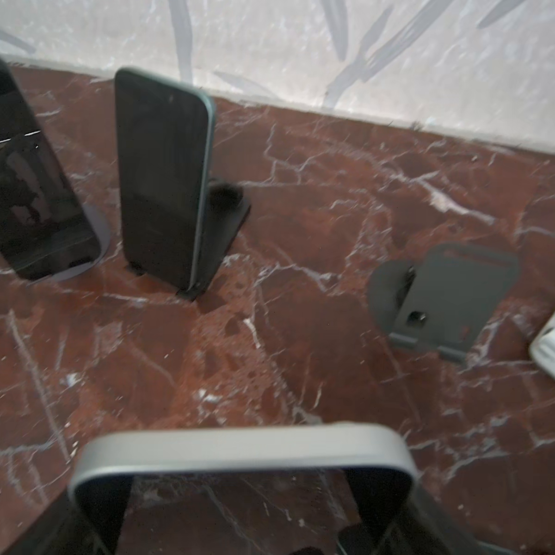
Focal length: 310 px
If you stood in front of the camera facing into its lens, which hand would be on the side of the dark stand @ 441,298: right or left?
left
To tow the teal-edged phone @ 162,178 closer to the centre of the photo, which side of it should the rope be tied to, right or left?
right
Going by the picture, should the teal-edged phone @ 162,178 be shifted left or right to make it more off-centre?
left
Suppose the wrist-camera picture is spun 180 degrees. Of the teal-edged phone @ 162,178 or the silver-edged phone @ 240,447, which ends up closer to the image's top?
the silver-edged phone
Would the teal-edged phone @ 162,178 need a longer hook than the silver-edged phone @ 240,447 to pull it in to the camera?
yes
